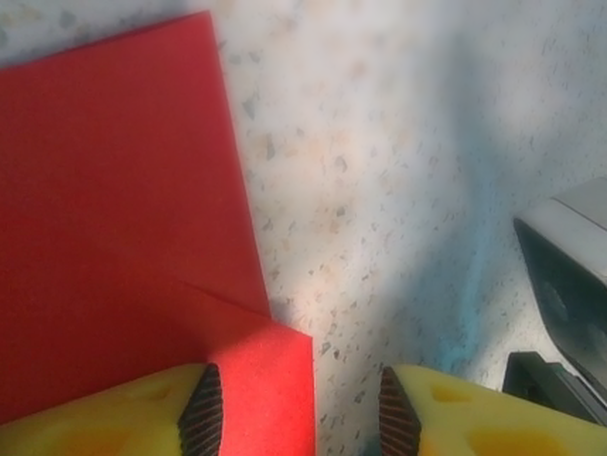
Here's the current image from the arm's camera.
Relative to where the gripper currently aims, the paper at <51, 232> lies 31 millimetres to the left and 37 millimetres up.
